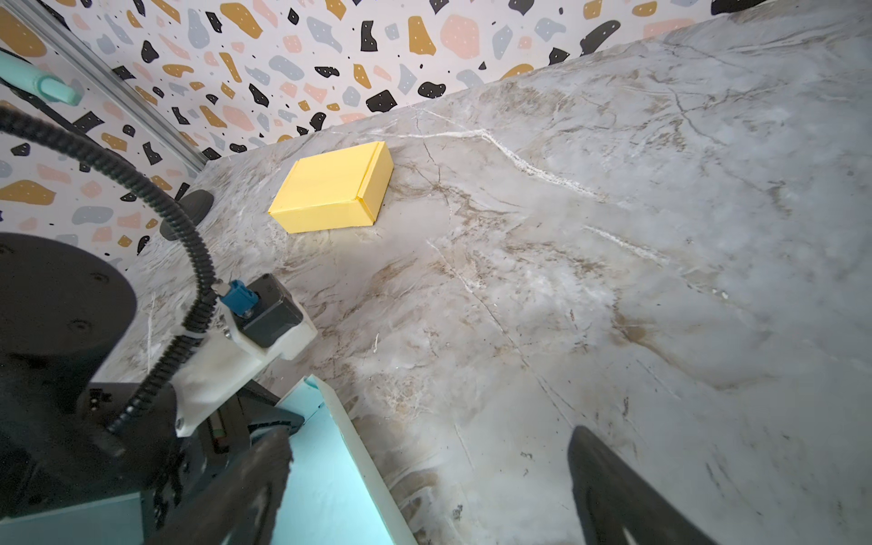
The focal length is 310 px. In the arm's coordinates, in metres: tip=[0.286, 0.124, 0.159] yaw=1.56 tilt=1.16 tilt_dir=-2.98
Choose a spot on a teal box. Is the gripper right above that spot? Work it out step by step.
Teal box: pixel (325, 471)
Spot straight below the gripper: (508, 484)
Error right in the image ≈ -0.145 m
Error up in the image ≈ 0.012 m
Image right, in the arm's axes = (cos(yaw), sin(yaw)) = (cos(1.56), sin(1.56)) = (0.011, 1.000)
Image up, in the arm's axes = (-sin(yaw), cos(yaw)) = (-1.000, 0.011)
Move = error right · image right + error up · image up = -0.145 · (0.011, 1.000) + 0.012 · (-1.000, 0.011) = (-0.014, -0.145) m
New position = tip + move = (0.286, 0.124) + (-0.014, -0.145) = (0.272, -0.021) m
Distance to move = √((-0.014)² + (-0.145)²) = 0.146 m
Lined up (within 0.02 m)? 0.146 ≥ 0.02, so no
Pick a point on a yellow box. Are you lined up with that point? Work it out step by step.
Yellow box: pixel (335, 189)
Spot straight below the gripper: (508, 484)
Error right in the image ≈ -0.159 m
Error up in the image ≈ 0.293 m
Image right, in the arm's axes = (cos(yaw), sin(yaw)) = (cos(1.56), sin(1.56)) = (0.011, 1.000)
Image up, in the arm's axes = (-sin(yaw), cos(yaw)) = (-1.000, 0.011)
Move = error right · image right + error up · image up = -0.159 · (0.011, 1.000) + 0.293 · (-1.000, 0.011) = (-0.295, -0.156) m
New position = tip + move = (0.286, 0.124) + (-0.295, -0.156) = (-0.009, -0.032) m
Distance to move = √((-0.295)² + (-0.156)²) = 0.334 m
Lined up (within 0.02 m)? 0.334 ≥ 0.02, so no
